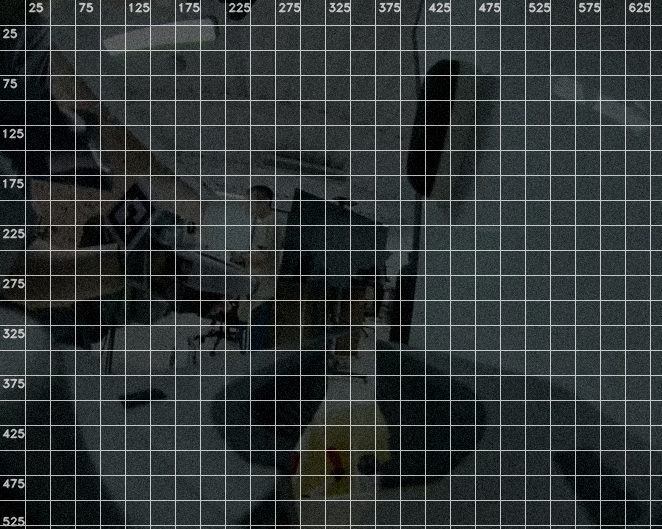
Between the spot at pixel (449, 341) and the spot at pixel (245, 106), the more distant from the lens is the spot at pixel (245, 106).
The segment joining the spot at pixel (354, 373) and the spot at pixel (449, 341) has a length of 2.1 metres.
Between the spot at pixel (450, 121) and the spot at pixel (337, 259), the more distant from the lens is the spot at pixel (337, 259).
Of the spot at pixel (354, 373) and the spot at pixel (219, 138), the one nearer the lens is the spot at pixel (354, 373).
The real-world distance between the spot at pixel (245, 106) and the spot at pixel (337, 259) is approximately 2.1 metres.
